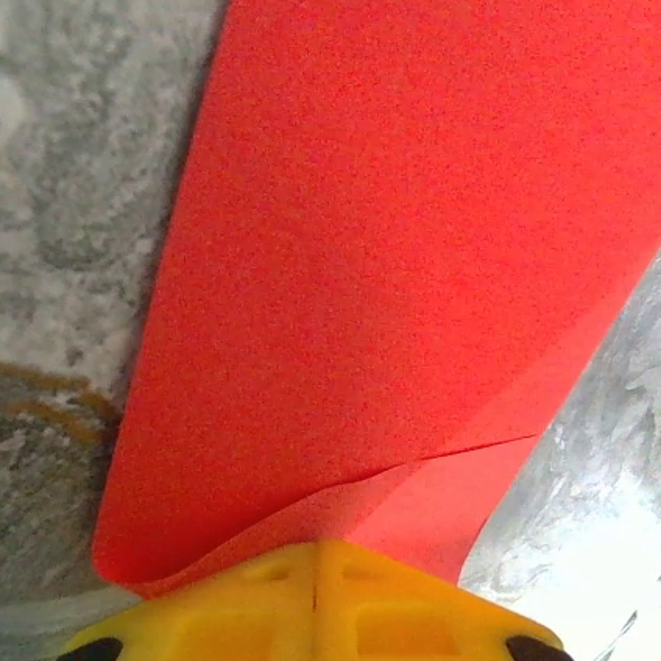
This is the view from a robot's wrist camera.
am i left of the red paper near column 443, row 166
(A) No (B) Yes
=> (B)
